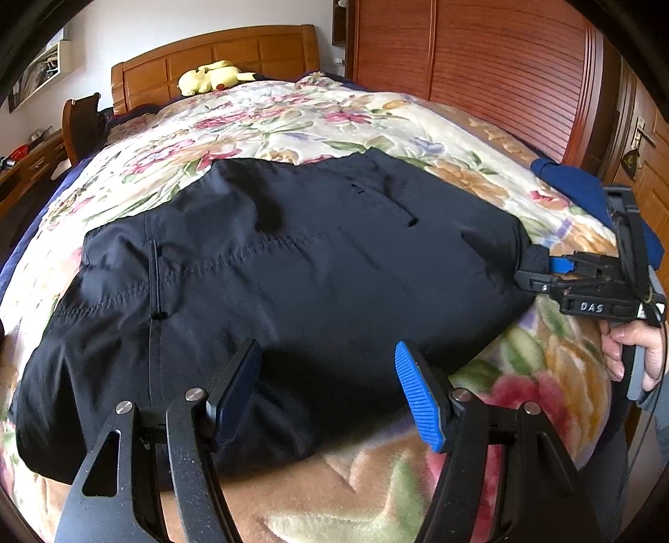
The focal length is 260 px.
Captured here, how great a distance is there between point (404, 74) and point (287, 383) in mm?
1307

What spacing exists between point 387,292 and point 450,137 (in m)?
0.537

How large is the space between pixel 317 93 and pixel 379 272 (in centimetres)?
110.3

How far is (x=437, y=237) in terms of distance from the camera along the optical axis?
0.624ft

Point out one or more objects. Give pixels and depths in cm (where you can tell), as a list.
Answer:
- floral blanket (292, 121): 55.0 cm
- yellow plush toy (213, 76): 99.4 cm
- blue cloth (576, 188)
- black garment (292, 267): 16.9 cm

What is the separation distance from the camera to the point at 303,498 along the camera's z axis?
0.307 ft

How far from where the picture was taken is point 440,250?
0.593 feet

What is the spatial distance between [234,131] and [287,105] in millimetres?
350

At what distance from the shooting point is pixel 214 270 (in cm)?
16.5

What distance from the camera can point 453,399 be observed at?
0.070 meters

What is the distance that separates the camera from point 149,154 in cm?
49.7

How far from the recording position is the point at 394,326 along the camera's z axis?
0.468 ft

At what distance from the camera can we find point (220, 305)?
145mm

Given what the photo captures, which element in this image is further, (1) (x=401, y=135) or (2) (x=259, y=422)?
(1) (x=401, y=135)

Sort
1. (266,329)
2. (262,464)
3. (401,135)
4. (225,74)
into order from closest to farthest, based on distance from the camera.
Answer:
(262,464) → (266,329) → (401,135) → (225,74)

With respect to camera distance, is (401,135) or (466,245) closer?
(466,245)

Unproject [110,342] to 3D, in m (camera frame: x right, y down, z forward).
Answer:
(-0.137, 0.038, 0.115)

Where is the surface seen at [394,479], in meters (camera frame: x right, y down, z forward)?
(0.034, 0.100, 0.100)
